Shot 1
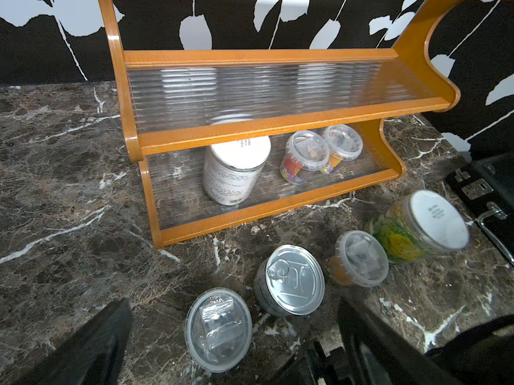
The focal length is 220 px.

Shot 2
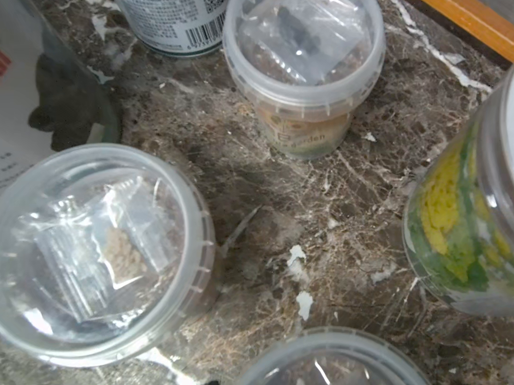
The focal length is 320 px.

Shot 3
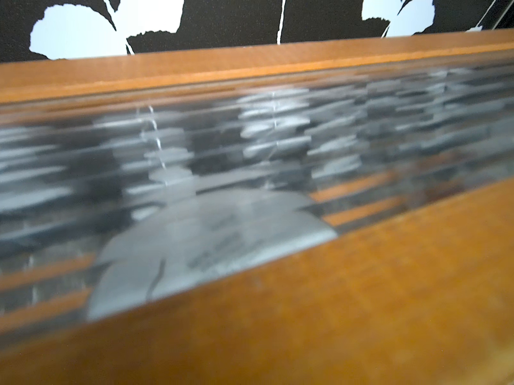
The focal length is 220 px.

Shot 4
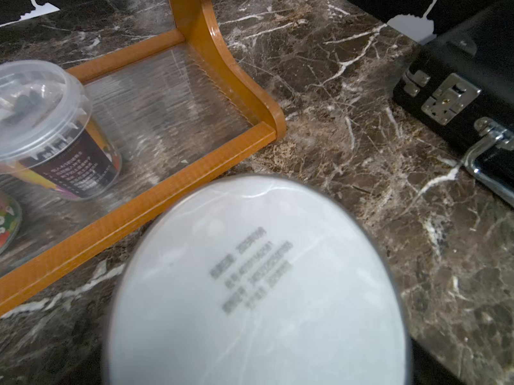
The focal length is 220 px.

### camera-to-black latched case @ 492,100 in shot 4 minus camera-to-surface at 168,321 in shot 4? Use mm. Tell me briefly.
By about 112 mm.

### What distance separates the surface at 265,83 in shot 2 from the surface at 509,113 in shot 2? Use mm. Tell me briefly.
About 85 mm apart.

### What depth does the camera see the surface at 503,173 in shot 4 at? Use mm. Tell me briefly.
Around 187 mm.

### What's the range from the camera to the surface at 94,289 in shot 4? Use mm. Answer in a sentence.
I'd say 158 mm.

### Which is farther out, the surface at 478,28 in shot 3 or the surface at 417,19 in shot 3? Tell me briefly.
The surface at 478,28 in shot 3, by depth.

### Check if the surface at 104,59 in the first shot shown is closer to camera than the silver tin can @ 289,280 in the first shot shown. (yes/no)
No

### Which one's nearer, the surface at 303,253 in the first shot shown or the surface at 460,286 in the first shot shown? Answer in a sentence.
The surface at 303,253 in the first shot shown is in front.

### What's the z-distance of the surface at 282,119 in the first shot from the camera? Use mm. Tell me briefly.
Close to 254 mm.

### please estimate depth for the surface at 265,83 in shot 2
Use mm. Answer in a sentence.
The depth is 129 mm.

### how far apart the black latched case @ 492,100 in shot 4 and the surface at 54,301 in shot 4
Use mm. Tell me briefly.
Looks like 366 mm.

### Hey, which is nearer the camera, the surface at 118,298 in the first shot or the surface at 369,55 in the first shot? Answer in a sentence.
The surface at 118,298 in the first shot sits closer.

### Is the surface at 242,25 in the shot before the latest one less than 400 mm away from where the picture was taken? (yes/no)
Yes

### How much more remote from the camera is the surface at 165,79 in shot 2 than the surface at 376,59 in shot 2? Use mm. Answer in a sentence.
It's 90 mm deeper.

